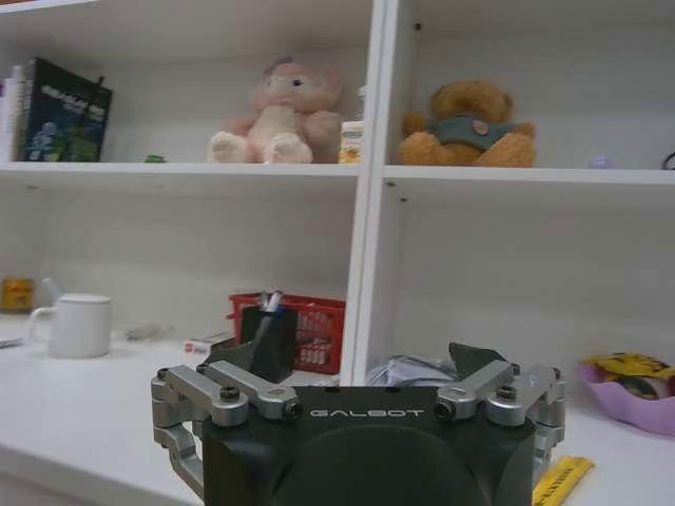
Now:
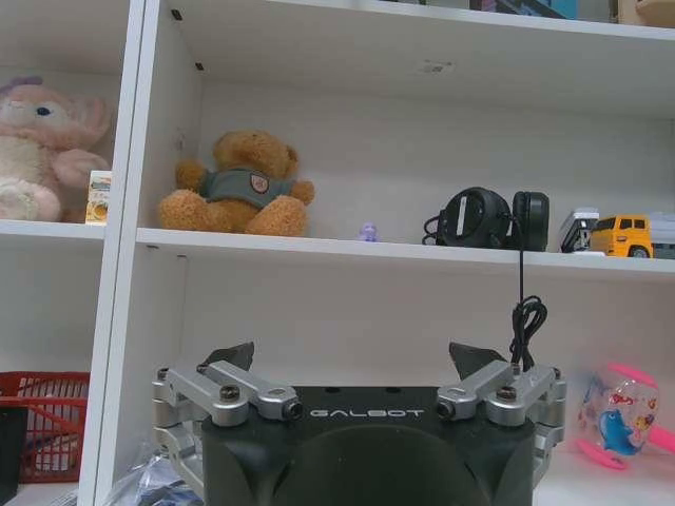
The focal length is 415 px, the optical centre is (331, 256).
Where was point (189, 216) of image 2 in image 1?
[426, 154]
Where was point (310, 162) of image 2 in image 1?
[527, 107]
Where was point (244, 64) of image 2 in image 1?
[462, 17]
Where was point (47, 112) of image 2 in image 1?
[300, 83]
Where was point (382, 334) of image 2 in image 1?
[602, 280]
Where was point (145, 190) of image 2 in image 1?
[388, 134]
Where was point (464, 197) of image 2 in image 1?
out of view
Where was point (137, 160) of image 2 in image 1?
[383, 109]
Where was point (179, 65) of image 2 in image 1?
[407, 26]
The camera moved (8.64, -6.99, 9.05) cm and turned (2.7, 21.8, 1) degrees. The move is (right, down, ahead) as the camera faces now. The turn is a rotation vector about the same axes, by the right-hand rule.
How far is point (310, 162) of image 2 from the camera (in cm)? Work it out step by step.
Same point in image 1: (527, 107)
Lens distortion: small
Corrected for the turn = (527, 107) rotated by (-2.7, -21.8, -1) degrees = (353, 140)
Shift in x = 353 − 310 = 43 px
Pixels from centre = 353 − 331 = 22 px
Depth = (focal length × move right − pixels from centre × move ahead) / shift = (415 × 8.64 − 22 × 9.05) / 43 = (3585.6 − 199.1) / 43 = 3386.5 / 43 = 78.8 cm
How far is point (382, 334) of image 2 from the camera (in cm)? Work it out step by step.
Same point in image 1: (602, 280)
Lens distortion: small
Corrected for the turn = (602, 280) rotated by (-2.7, -21.8, -1) degrees = (415, 292)
Shift in y = 292 − 334 = -42 px
Pixels from centre = 292 − 256 = 36 px
Depth = (focal length × move down − pixels from centre × move ahead) / shift = (415 × (-6.99) − 36 × 9.05) / (-42) = (-2900.85 − 325.8) / (-42) = -3226.65 / (-42) = 76.8 cm
